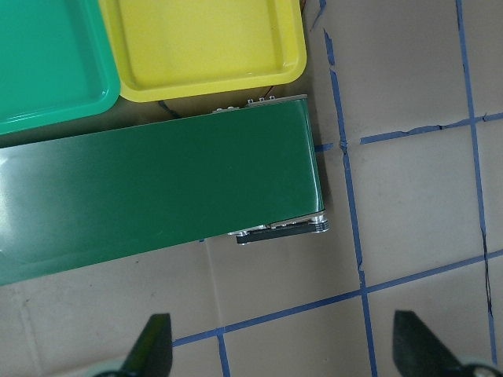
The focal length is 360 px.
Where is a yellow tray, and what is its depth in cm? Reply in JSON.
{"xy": [177, 49], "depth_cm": 49.2}
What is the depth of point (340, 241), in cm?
57.2
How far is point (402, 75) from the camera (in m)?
0.574
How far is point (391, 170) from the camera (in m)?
0.584
